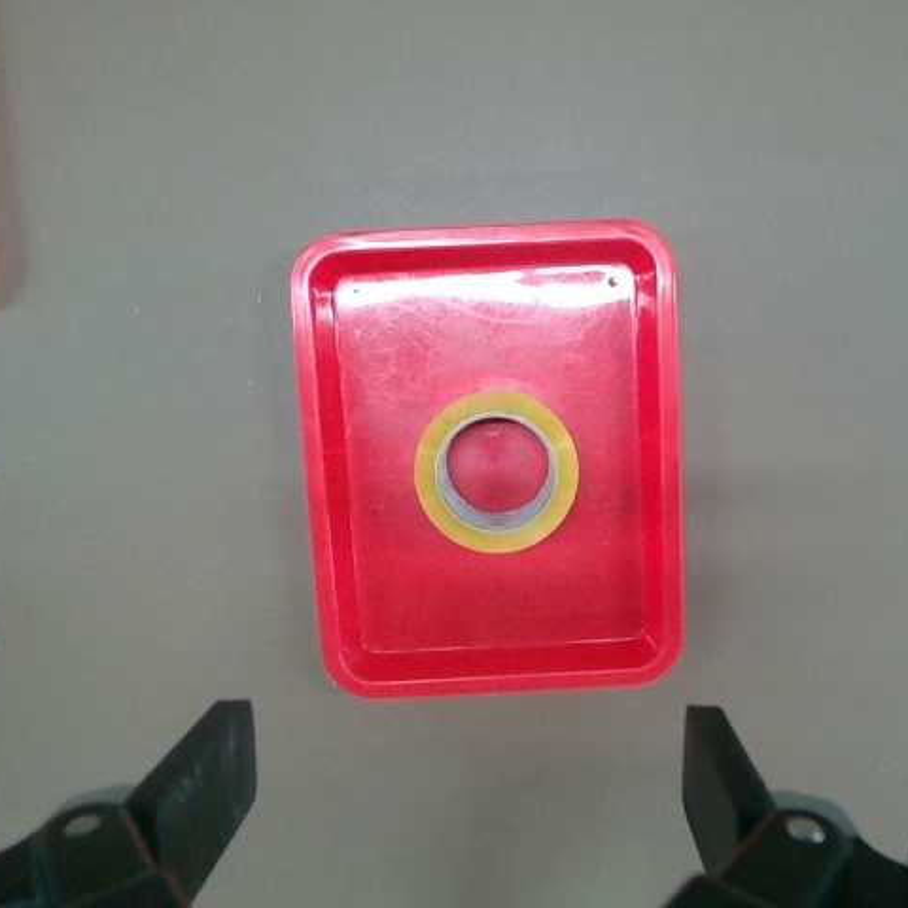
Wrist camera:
Operator: Is my end effector aligned on the wide yellow translucent tape roll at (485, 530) inside 50 mm? Answer yes or no.
Robot: yes
Operator: If I'm looking through this camera, how far away is the wide yellow translucent tape roll, in millimetres?
Robot: 505 mm
